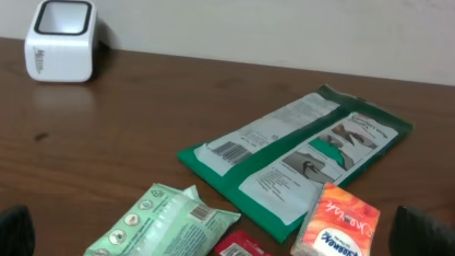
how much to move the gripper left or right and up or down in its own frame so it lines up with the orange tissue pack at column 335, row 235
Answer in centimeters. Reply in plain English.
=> You'd move 9.7 centimeters to the right and 12.8 centimeters down.
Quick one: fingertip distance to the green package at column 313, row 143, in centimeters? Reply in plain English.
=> Roughly 32.6 centimeters.
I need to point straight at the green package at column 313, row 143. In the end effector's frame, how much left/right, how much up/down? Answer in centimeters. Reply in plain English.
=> Aligning the claw with the green package at column 313, row 143 in the gripper's own frame takes 11.7 centimeters to the right and 13.1 centimeters down.
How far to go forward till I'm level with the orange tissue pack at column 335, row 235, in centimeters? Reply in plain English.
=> That'd be 13.3 centimeters.
